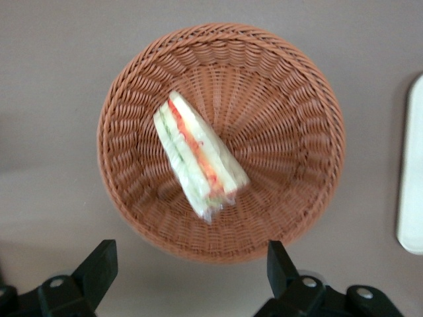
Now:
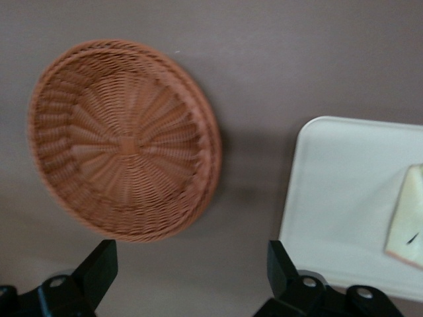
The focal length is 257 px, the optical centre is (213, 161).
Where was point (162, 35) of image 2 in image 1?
[238, 15]
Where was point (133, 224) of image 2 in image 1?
[238, 241]
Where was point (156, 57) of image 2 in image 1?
[259, 34]
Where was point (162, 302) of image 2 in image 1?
out of view
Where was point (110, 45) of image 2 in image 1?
[197, 32]
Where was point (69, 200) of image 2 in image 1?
[158, 232]
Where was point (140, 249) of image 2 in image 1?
[239, 267]
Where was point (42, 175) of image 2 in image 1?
[124, 210]
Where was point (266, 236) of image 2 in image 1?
[382, 215]
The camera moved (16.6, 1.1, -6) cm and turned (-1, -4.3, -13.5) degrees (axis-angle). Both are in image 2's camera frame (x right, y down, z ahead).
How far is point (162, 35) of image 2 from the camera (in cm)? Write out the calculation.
Same point in image 1: (238, 15)
Lens distortion: small
With the camera's turn undone = (238, 15) rotated by (1, 4.3, 13.5) degrees = (293, 19)
Parallax in x = 293 - 162 = 131 px
Pixels from centre = 293 - 213 = 80 px
Depth = (focal length * move right - pixels from centre * move ahead) / parallax = (257 * 16.6 - 80 * (-6)) / 131 = (4266.2 - (-480)) / 131 = 4746.2 / 131 = 36.2 cm
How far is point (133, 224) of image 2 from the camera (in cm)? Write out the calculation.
Same point in image 1: (238, 241)
Lens distortion: small
With the camera's turn undone = (238, 241) rotated by (1, 4.3, 13.5) degrees = (238, 243)
Parallax in x = 238 - 133 = 105 px
Pixels from centre = 238 - 213 = 25 px
Depth = (focal length * move right - pixels from centre * move ahead) / parallax = (257 * 16.6 - 25 * (-6)) / 105 = (4266.2 - (-150)) / 105 = 4416.2 / 105 = 42.1 cm
